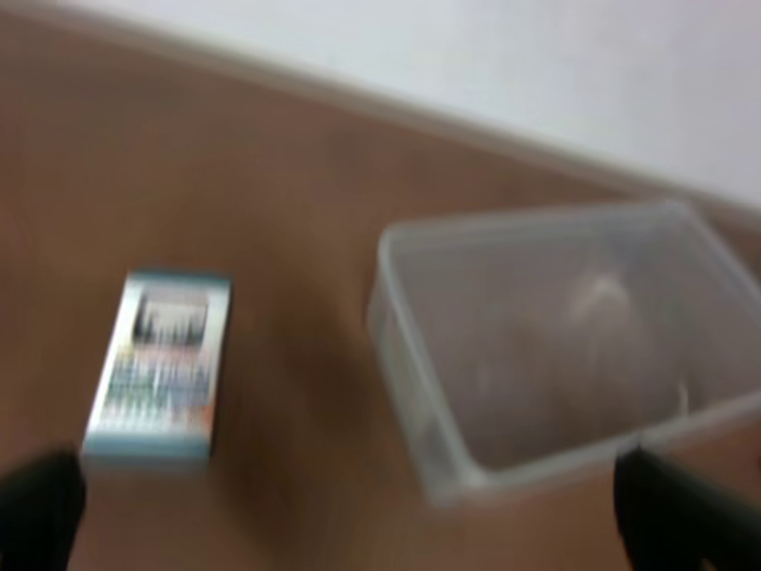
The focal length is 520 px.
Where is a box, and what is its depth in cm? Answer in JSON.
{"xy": [151, 414], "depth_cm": 33.4}
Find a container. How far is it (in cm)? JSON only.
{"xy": [581, 333], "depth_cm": 48.5}
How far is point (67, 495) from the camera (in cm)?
8.8
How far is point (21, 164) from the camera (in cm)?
45.0
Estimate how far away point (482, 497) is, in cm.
37.5
